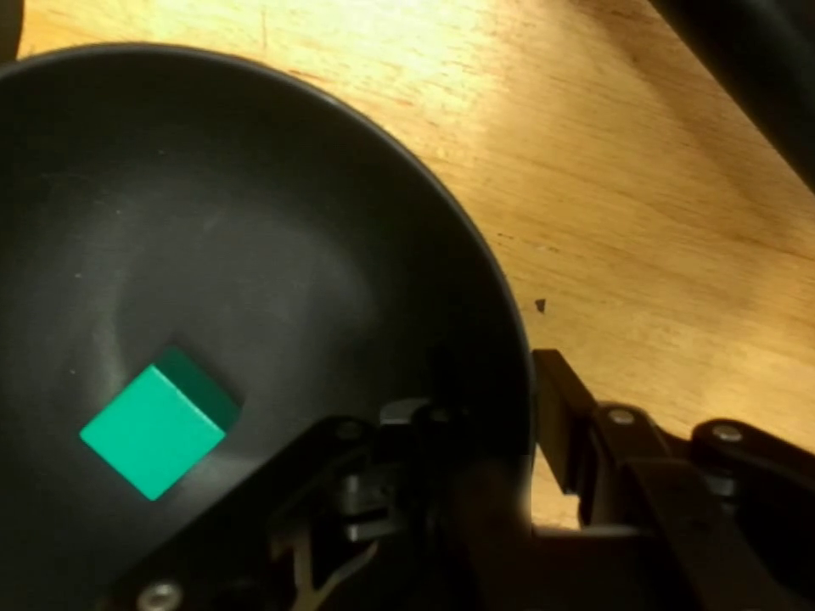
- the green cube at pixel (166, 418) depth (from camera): 18.5 cm
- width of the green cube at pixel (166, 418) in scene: 3.8 cm
